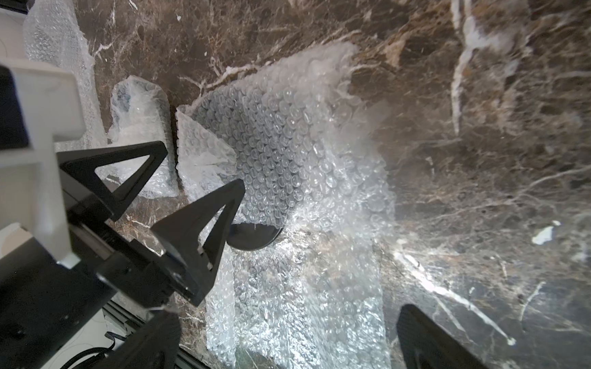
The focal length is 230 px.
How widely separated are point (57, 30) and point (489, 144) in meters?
0.71

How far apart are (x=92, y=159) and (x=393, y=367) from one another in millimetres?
291

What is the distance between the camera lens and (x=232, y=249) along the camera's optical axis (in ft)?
0.91

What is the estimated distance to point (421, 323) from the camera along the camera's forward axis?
0.08 m

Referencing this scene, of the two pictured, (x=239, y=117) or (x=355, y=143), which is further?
(x=239, y=117)

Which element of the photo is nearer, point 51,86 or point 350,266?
point 51,86

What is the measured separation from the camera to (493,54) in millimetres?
127

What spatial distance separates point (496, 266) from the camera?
0.14 m

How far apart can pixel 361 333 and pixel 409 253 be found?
0.09m

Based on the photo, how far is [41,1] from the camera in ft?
1.51

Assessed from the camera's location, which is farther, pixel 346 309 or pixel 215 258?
pixel 346 309

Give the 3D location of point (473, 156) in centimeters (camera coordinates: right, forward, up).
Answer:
(10.5, 13.9, 1.5)

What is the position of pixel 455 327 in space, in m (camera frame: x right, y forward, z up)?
(0.111, 0.161, -0.092)

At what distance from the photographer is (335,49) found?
0.17m

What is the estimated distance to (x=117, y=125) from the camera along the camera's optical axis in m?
0.32

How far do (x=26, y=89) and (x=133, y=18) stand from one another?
29.3 cm

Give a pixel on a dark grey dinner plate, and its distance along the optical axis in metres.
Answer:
[263, 155], 0.209 metres

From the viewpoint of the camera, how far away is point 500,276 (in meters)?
0.14
